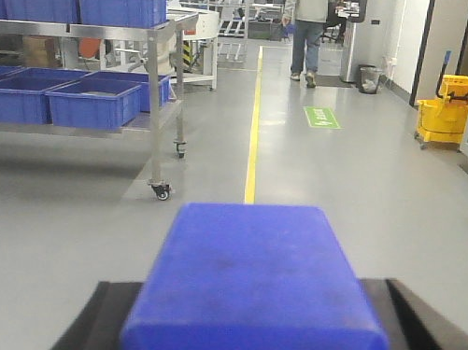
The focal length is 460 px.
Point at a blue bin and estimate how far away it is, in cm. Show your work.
Location: (252, 327)
Edge pixels: (129, 314), (375, 314)
Apparent size = 375 - 129 = 246 px
Physical size ≈ 4.1 cm
Depth = focal length × physical size / apparent size = 460 × 4.1 / 246 = 7.7 cm
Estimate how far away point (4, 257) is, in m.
1.883
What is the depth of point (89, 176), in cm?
267.7
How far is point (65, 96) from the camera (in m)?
2.293
